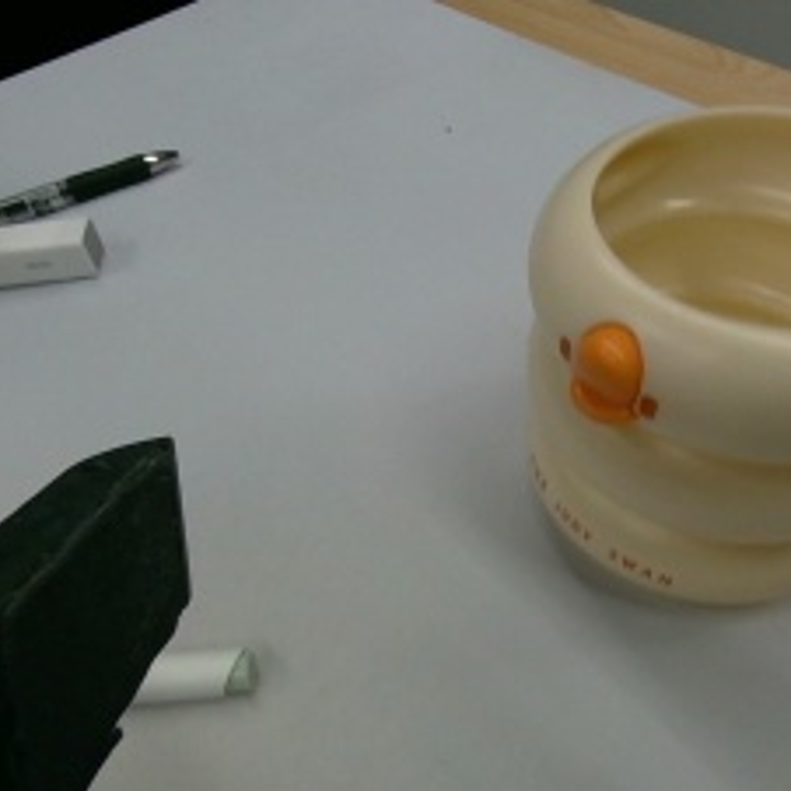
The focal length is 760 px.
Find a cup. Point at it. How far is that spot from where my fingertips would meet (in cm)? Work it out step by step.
Where the fingertips would meet: pixel (503, 463), depth ~ 11.2 cm
Cup: pixel (757, 351), depth ~ 14.2 cm
Forward = object depth - fingertip depth = 14.2 - 11.2 = 3.0 cm
Right of the fingertips ~ 5.0 cm
Down from the fingertips ~ -1.9 cm
Total distance = sqrt(forward**2 + right**2 + down**2) = sqrt(3.0**2 + 5.0**2 + (-1.9)**2) = 6.1 cm
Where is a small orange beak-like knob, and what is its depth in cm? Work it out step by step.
Position in the image: (610, 372)
Edge pixels: (597, 327), (618, 423)
Size in pixels = sqrt((618 - 597)**2 + (423 - 327)**2) = 98 px
Physical size ~ 2.1 cm
Depth = focal length * physical size / size in pixels = 760 * 2.1 / 98 = 16.3 cm
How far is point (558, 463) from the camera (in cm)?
19.5
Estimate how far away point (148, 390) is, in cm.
28.0
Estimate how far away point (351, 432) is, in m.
0.26
